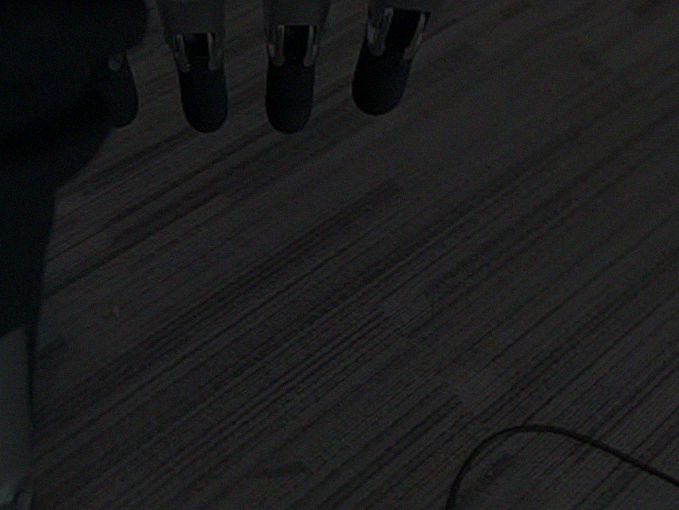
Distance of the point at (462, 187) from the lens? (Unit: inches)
28.2
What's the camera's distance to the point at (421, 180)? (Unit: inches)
27.9
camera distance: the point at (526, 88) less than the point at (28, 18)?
no
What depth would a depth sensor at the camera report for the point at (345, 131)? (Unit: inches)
28.4
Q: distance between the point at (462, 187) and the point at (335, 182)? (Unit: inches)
5.6
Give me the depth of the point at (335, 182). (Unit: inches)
27.1
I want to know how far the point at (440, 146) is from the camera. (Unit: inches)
28.9
